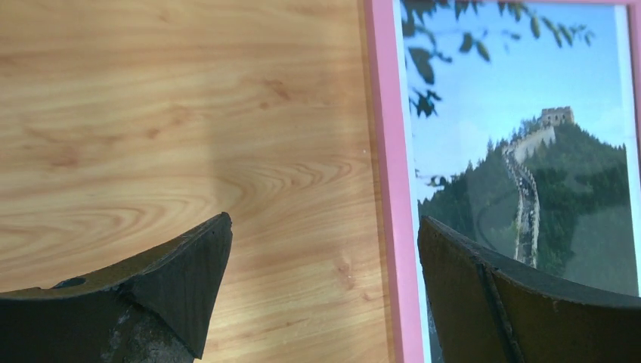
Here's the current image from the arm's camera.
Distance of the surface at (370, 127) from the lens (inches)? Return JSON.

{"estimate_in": 12.4}

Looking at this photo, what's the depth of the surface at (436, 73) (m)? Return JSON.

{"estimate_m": 0.319}

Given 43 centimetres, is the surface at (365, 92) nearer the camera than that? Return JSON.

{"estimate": true}

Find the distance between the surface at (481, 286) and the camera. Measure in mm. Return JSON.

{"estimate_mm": 90}

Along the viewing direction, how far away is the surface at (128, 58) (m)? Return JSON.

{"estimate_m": 0.270}

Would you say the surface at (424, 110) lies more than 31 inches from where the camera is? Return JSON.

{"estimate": false}

